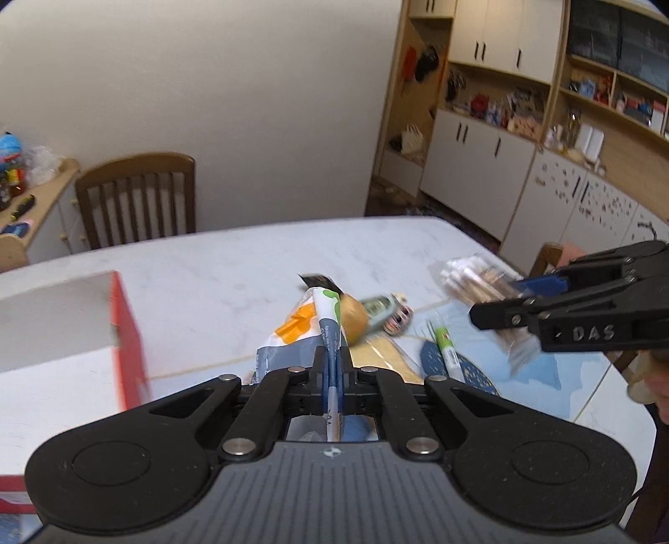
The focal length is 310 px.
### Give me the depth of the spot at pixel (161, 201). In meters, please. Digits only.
1.011

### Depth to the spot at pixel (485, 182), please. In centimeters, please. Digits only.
212.7

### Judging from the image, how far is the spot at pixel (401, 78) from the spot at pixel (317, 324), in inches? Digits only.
131.1

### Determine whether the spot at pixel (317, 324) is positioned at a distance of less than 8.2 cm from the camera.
No.

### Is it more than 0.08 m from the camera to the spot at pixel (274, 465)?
No.

